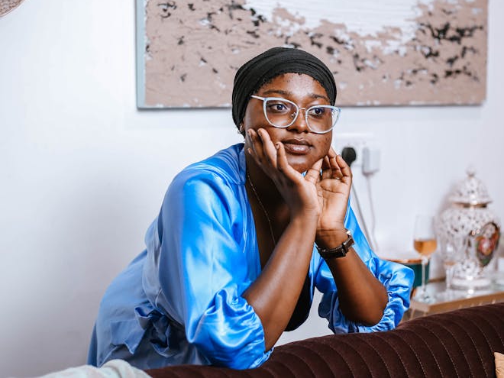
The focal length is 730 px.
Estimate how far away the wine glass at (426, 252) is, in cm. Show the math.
Endpoints: (425, 215), (424, 302)
True size ≈ 28.7 cm
Apparent size = √((425 − 424)² + (302 − 215)²) = 87 px
Distance = focal length × true size / apparent size = 730 × 28.7 / 87 = 240.8 cm
